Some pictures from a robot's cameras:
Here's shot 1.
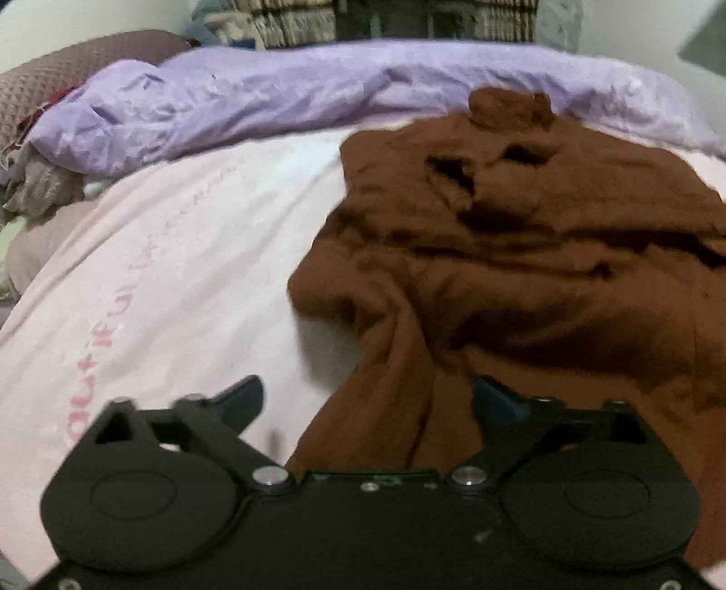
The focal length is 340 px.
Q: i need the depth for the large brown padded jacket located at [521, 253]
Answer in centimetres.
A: 21.2 centimeters
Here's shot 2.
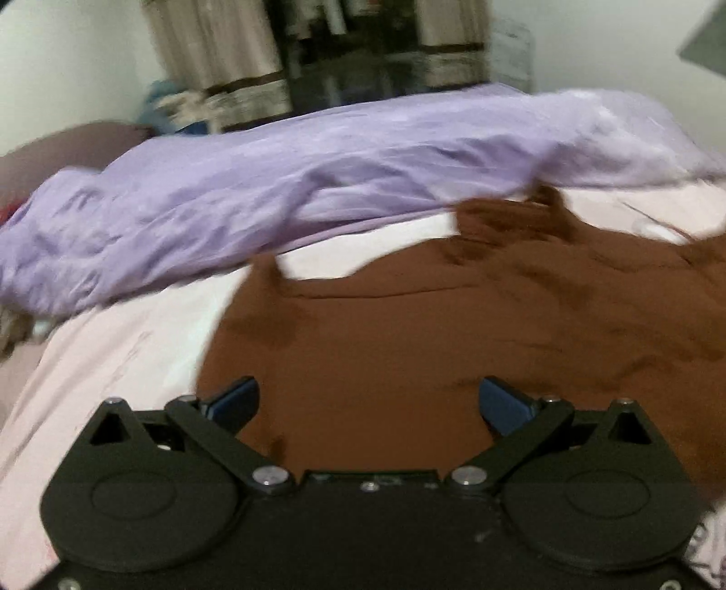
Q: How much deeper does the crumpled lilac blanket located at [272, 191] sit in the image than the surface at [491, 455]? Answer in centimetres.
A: 38.0 centimeters
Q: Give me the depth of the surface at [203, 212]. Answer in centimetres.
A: 44.5 centimeters
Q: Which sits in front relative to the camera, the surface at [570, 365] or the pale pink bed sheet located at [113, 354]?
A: The surface at [570, 365]
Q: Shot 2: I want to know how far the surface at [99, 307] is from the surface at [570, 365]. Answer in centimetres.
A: 60.5 centimeters
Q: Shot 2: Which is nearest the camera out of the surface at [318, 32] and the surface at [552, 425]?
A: The surface at [552, 425]
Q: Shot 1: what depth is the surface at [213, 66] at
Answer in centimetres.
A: 94.5 centimeters
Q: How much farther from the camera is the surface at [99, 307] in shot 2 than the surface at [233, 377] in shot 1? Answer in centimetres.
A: 22.8 centimeters
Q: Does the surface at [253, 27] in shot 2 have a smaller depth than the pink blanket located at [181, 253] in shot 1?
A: No
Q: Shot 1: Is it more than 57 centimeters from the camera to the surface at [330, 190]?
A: No
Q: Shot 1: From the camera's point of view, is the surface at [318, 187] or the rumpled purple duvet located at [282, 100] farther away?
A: The rumpled purple duvet located at [282, 100]
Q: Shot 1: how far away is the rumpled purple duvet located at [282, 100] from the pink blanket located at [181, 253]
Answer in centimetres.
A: 32.9 centimeters
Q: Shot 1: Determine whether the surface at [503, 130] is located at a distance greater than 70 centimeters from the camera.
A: No
